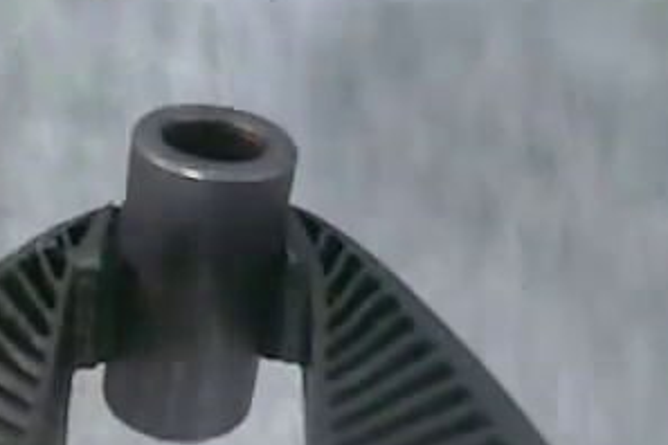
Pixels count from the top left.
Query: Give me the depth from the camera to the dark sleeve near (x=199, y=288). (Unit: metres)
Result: 0.114 m
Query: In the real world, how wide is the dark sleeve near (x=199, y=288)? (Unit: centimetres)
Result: 1.8 cm
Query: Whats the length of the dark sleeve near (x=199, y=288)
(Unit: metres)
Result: 0.040 m
